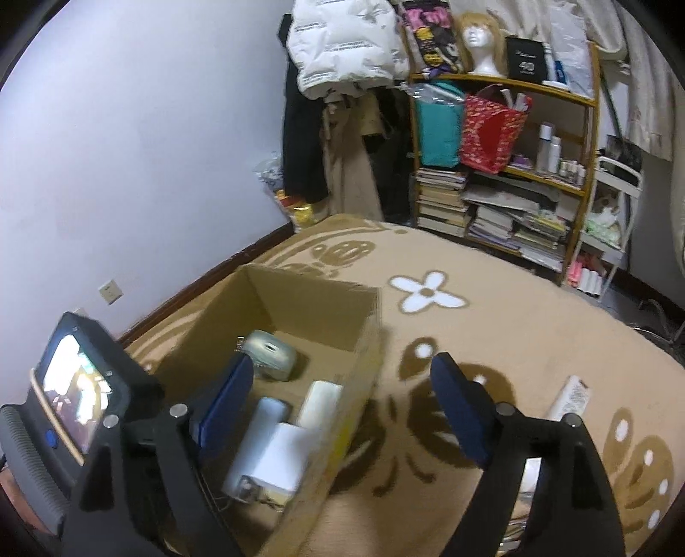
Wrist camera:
Query: Please compute the straight-line distance between the spot at pixel [193, 144] and the spot at pixel [435, 172]. (Unit: mm) Just the number.
Result: 1002
Query: Need depth of the spot at pixel [435, 172] from the camera. (Unit: mm) Just the number.
Result: 923
Query: Can you see whether the spot at pixel [125, 208] or the spot at pixel [211, 345] is farther from the camera?
Result: spot at pixel [125, 208]
Query: The spot at pixel [224, 223] farther than the spot at pixel [536, 261] by? (Unit: mm) Just the number.
Result: 293
Query: For this image, is the camera closer to the spot at pixel [298, 243] or not, when compared with the spot at pixel [193, 144]?
Result: yes
